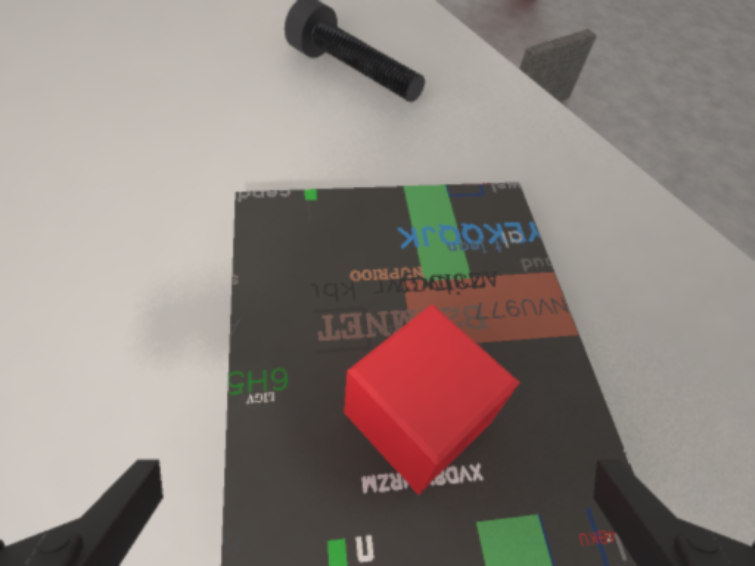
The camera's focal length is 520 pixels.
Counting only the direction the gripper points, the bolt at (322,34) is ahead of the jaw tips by 217 mm.
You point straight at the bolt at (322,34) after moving 32 mm to the left and 144 mm up.
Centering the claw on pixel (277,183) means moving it 49 mm to the left and 62 mm up.
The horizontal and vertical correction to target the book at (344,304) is 13 mm to the left and 19 mm up.
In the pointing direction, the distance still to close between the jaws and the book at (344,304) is 87 mm.
